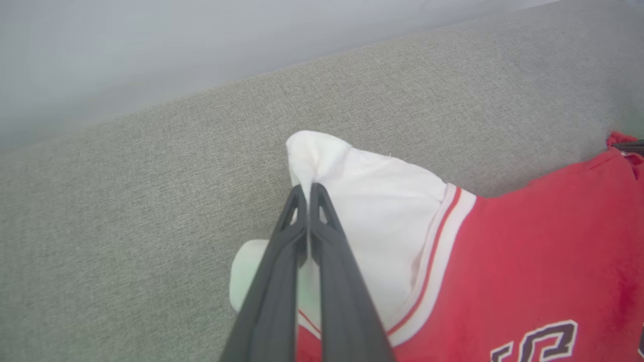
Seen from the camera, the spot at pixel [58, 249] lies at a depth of 163 mm.
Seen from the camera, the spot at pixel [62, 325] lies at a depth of 144 mm.
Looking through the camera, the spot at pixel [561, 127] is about 234 mm away.
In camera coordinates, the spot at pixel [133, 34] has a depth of 284 mm.
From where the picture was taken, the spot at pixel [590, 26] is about 326 mm away.
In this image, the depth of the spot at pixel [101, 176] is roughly 188 mm.
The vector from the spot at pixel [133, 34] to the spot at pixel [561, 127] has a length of 478 mm.
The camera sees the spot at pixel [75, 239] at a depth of 167 mm.
